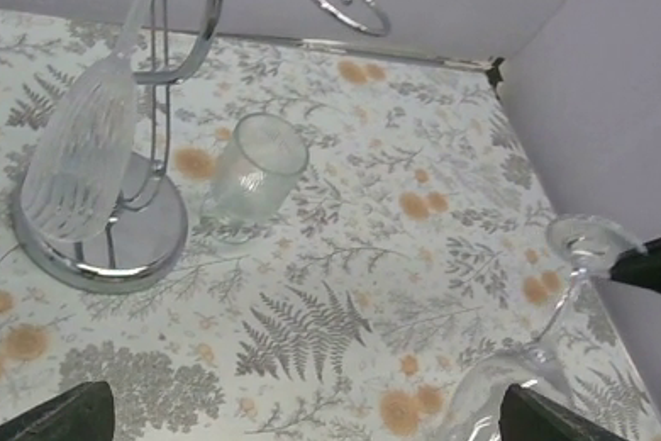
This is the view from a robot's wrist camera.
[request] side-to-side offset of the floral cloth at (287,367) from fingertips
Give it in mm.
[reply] 24mm to the left
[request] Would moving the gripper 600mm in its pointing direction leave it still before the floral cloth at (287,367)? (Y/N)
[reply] N
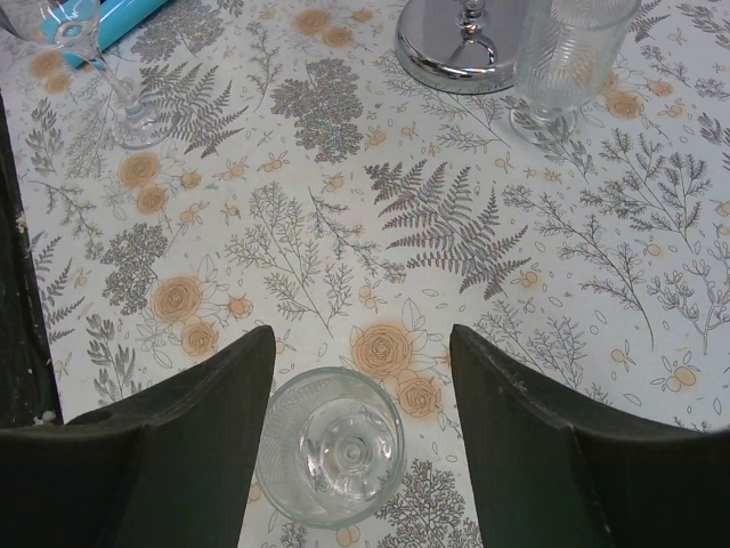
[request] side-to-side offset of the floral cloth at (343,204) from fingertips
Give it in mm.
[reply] 18mm to the left
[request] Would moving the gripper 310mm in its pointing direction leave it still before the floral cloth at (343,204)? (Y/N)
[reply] N
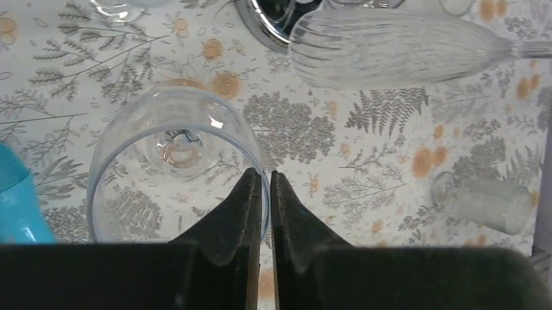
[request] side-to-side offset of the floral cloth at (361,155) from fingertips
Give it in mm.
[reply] 120mm to the right
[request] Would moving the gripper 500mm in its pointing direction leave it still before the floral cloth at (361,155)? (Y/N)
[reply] N
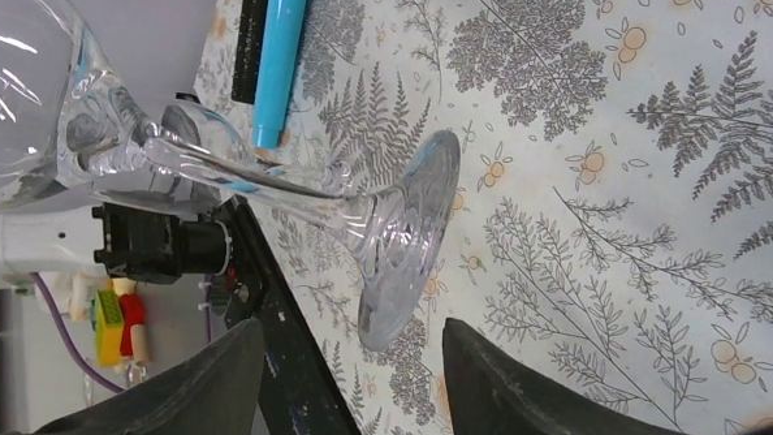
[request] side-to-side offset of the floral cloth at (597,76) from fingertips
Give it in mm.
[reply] 123mm to the right
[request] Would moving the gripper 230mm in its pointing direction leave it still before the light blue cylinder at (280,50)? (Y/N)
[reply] Y
